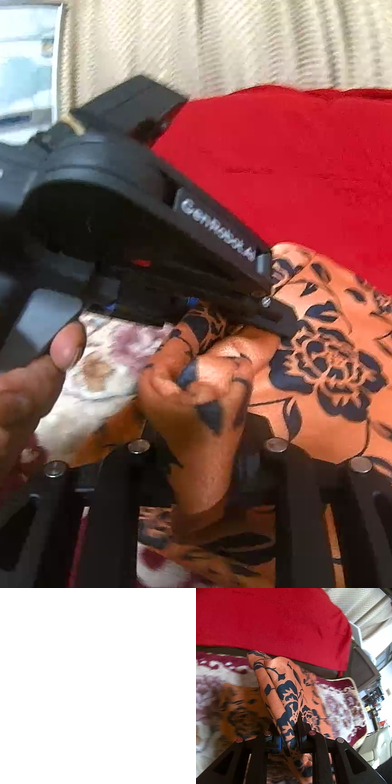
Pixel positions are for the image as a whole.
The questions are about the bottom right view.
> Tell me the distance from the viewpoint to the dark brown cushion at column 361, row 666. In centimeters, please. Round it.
Roughly 85 cm
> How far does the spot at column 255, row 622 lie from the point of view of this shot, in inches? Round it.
Roughly 11 in
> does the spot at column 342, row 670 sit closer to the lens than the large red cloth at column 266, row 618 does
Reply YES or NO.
NO
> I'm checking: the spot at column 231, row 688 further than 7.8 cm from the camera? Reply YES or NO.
YES
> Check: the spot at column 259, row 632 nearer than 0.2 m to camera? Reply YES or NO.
NO
